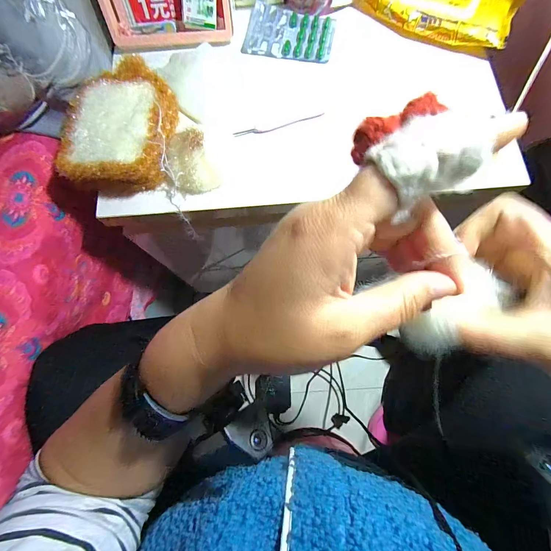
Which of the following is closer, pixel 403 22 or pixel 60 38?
pixel 60 38

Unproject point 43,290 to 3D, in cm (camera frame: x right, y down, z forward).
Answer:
(-27.7, 1.8, 34.8)

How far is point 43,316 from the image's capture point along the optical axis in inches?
13.68

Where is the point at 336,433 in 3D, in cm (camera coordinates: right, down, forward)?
(14.4, 37.5, 69.0)

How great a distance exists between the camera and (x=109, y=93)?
1.103 ft

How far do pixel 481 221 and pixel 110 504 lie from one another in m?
0.32

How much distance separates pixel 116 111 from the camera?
330 millimetres

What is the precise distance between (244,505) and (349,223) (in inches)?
7.96

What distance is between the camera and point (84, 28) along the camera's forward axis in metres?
0.34

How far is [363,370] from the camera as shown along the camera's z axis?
729 mm

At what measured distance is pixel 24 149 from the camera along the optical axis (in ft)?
1.19

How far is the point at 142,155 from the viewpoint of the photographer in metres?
0.32

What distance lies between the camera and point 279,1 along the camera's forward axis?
423 millimetres

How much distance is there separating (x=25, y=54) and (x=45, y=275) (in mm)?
231

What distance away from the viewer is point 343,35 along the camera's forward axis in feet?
1.32

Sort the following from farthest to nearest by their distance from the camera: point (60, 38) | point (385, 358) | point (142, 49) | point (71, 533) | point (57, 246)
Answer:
1. point (385, 358)
2. point (142, 49)
3. point (57, 246)
4. point (60, 38)
5. point (71, 533)

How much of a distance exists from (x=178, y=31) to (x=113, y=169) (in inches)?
9.37

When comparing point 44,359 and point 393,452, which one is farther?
point 393,452

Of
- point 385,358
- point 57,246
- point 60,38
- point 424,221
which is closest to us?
point 424,221

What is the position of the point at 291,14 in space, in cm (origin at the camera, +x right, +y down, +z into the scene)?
(2.3, -37.5, 41.7)

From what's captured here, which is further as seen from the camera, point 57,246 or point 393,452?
point 393,452

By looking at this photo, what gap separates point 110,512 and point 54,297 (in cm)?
26.0

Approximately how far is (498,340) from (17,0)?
475mm
